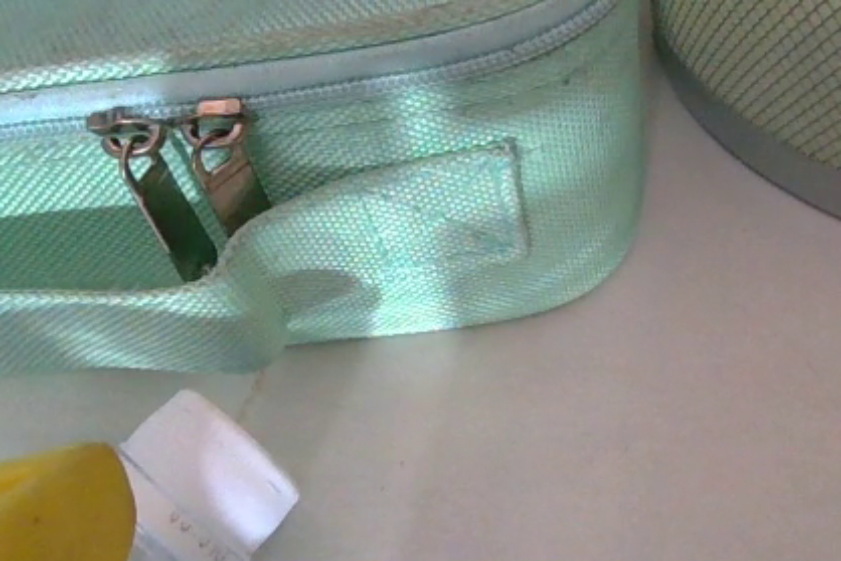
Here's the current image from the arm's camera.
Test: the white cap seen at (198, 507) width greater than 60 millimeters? no
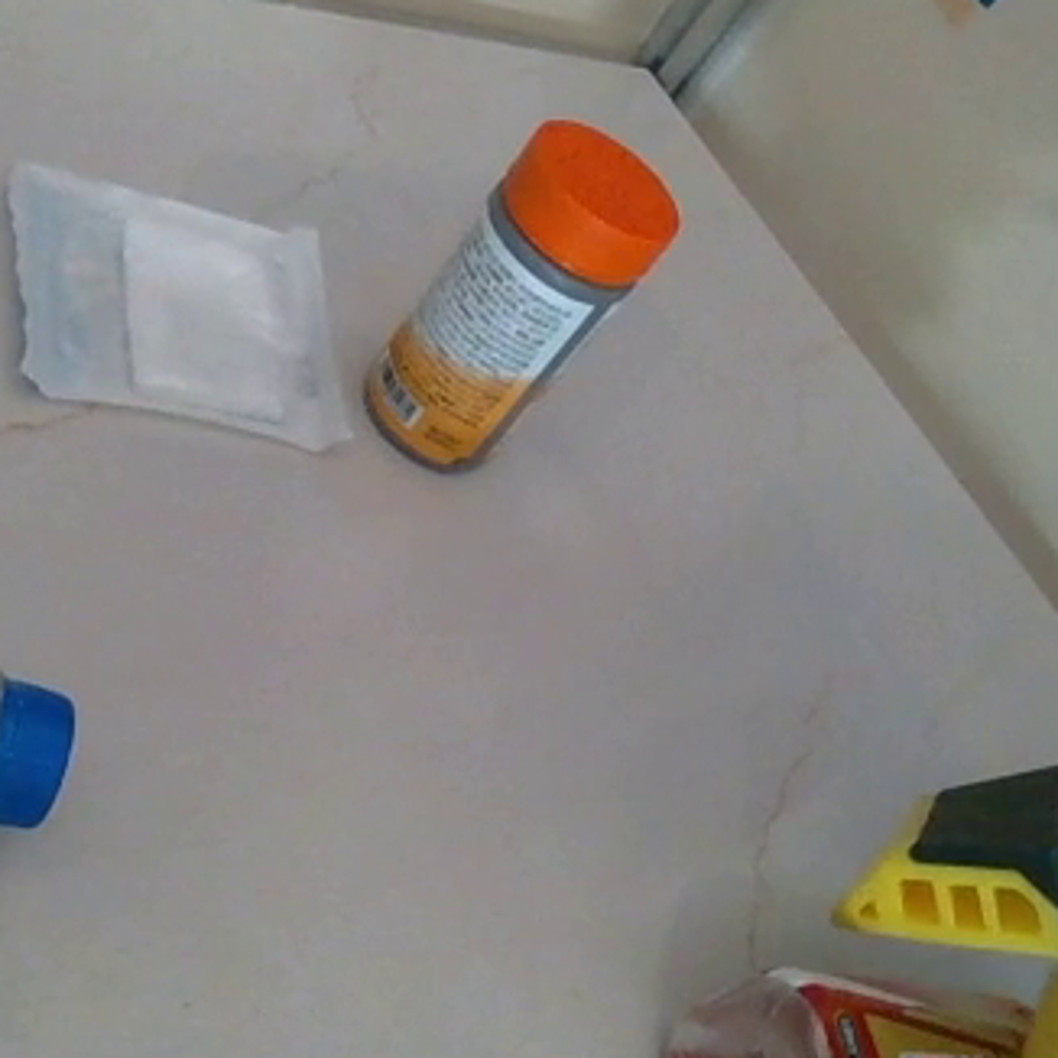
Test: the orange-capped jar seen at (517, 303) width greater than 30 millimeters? yes
